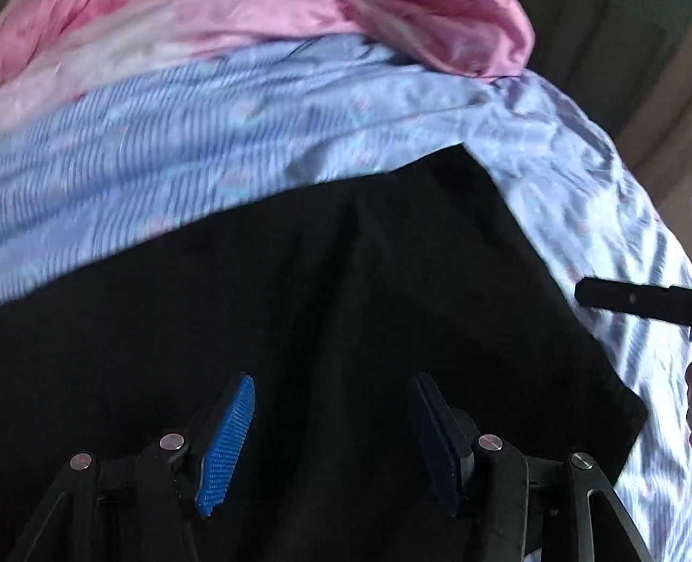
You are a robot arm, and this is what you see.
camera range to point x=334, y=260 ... 7.2 in
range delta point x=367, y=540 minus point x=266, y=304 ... -1.9 in
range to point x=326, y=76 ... 11.9 in
